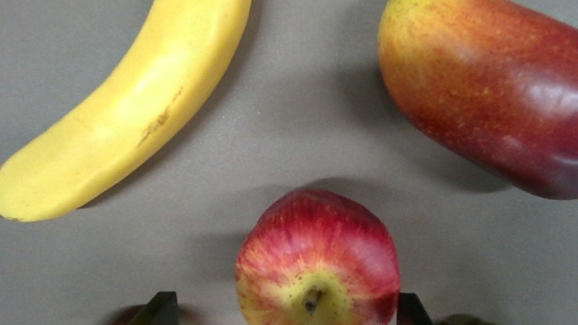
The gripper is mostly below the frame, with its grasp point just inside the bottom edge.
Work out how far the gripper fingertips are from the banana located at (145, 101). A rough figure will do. 11 centimetres.
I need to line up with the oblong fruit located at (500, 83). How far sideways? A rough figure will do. Right: 8 centimetres.
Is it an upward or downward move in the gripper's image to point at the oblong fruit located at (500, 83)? Up.
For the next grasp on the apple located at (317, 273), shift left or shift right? Right.
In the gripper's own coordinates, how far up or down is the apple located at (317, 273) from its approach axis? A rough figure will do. Up: 3 centimetres.
